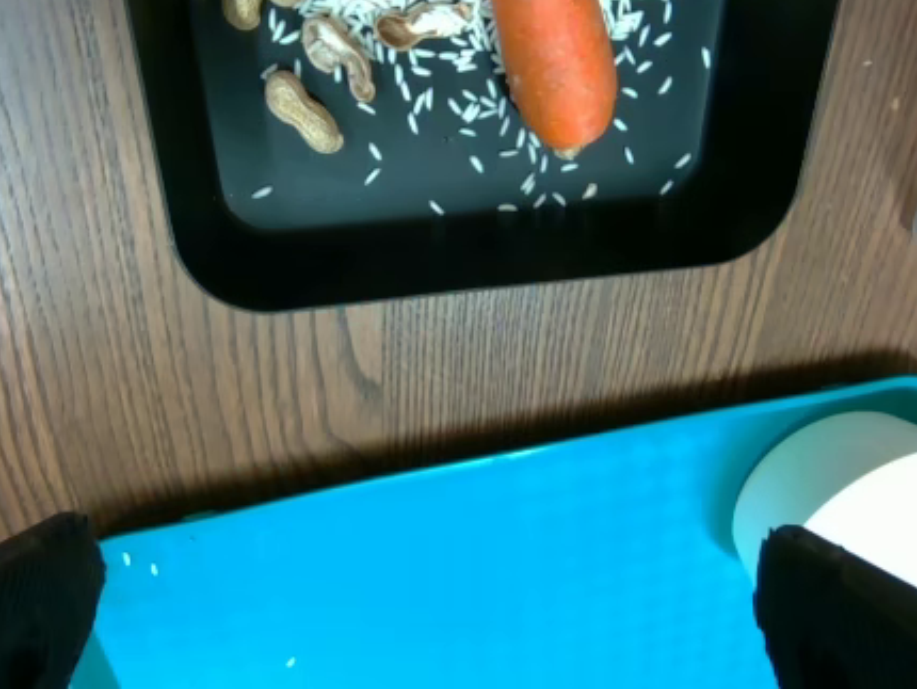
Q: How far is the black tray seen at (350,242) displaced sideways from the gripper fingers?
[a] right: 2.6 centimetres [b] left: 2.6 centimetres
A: [b]
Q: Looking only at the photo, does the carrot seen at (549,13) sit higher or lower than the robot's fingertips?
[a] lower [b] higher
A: [b]
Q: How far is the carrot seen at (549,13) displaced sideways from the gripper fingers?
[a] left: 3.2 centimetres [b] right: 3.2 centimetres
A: [b]
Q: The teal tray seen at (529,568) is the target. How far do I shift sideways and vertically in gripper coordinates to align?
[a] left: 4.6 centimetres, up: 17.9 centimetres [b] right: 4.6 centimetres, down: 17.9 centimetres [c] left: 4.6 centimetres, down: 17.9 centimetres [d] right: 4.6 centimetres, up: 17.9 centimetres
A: [b]
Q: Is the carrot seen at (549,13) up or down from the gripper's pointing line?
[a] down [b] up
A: [b]
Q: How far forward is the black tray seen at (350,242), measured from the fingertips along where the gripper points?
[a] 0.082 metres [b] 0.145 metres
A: [b]
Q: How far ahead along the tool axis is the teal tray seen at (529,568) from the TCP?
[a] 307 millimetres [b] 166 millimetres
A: [b]
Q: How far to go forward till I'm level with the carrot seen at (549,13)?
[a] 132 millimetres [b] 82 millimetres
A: [a]
